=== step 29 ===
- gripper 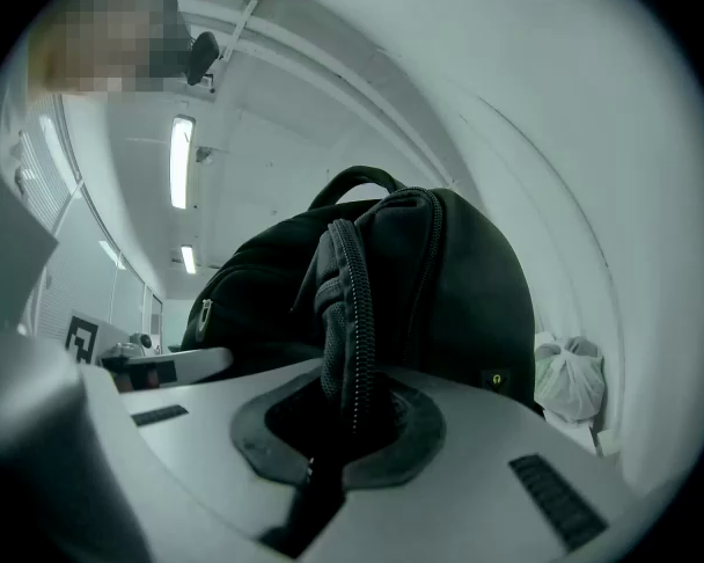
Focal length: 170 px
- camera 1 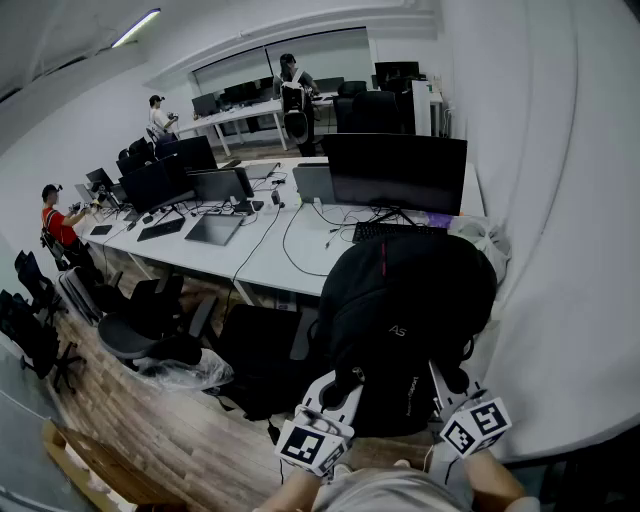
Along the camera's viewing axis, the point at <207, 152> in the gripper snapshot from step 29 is 1.07 m out.
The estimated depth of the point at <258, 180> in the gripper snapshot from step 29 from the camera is 2.16 m.
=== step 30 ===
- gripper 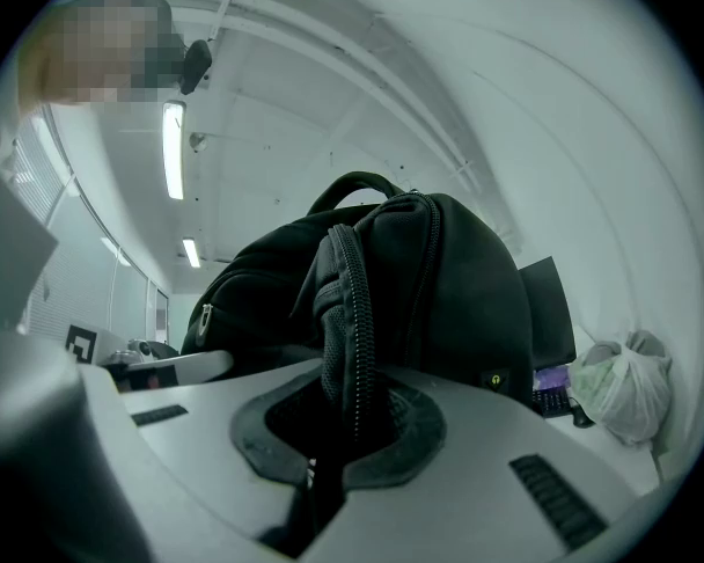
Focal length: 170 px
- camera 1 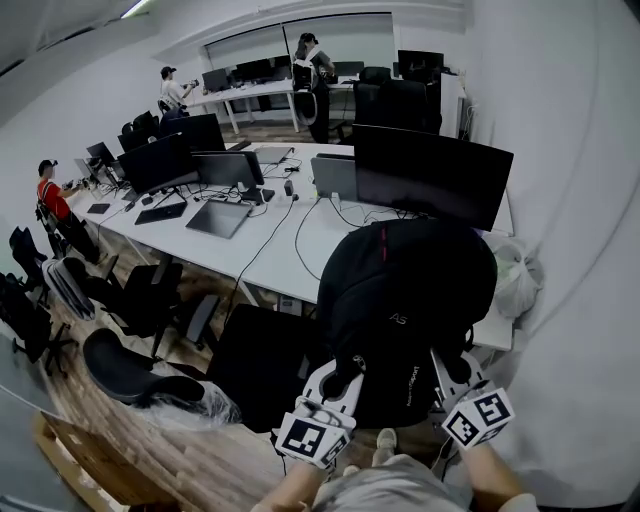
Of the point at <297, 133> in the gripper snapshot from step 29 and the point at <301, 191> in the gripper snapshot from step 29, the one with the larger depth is the point at <301, 191> in the gripper snapshot from step 29.
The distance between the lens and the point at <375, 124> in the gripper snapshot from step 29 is 1.23 m.
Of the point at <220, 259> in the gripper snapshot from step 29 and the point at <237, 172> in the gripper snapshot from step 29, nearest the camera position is the point at <237, 172> in the gripper snapshot from step 29.
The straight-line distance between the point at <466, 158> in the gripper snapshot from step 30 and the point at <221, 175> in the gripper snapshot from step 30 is 3.50 m.
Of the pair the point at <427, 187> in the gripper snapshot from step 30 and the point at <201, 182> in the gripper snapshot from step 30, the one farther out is the point at <427, 187> in the gripper snapshot from step 30.
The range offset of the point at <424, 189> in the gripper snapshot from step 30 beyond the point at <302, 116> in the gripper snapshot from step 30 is 1.38 m.
